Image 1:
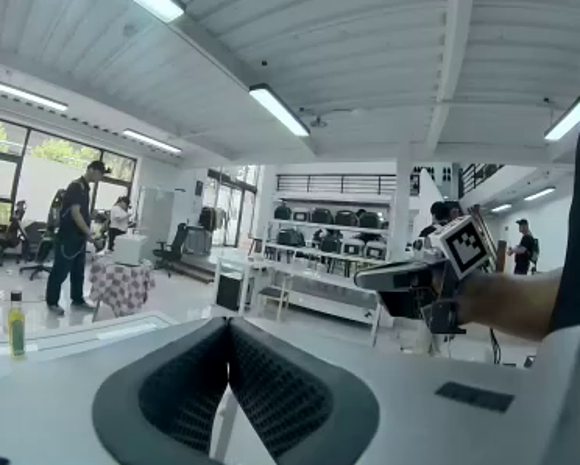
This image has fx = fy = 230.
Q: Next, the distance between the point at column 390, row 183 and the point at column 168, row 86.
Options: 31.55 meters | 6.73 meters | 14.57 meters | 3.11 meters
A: 6.73 meters
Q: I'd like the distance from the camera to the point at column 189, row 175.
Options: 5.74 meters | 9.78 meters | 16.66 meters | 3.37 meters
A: 5.74 meters
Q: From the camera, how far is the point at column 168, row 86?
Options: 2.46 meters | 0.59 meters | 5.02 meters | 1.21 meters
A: 2.46 meters
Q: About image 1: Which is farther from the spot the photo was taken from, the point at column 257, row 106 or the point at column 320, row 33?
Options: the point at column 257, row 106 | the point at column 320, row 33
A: the point at column 257, row 106
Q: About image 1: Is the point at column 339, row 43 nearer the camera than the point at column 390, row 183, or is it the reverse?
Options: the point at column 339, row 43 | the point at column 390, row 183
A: the point at column 339, row 43
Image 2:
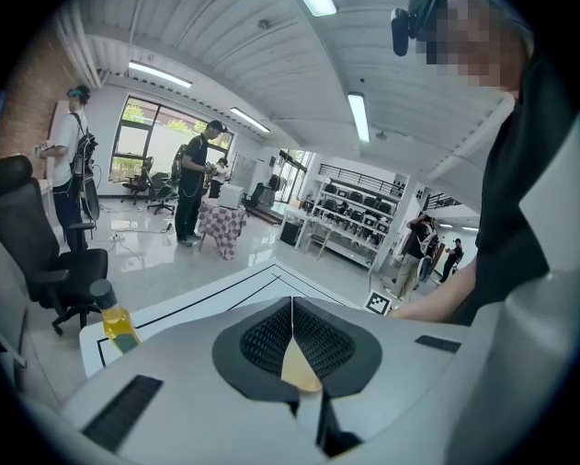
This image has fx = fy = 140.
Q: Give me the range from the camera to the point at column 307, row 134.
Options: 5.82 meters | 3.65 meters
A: 3.65 meters
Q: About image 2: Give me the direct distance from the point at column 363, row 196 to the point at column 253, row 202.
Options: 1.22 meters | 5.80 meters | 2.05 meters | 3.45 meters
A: 3.45 meters
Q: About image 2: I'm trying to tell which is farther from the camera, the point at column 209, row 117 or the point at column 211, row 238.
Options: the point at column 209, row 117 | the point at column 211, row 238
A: the point at column 209, row 117
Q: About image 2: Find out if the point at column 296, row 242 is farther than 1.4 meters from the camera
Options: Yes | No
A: Yes
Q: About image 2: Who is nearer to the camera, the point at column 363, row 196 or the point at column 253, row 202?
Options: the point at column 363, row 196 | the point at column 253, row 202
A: the point at column 363, row 196
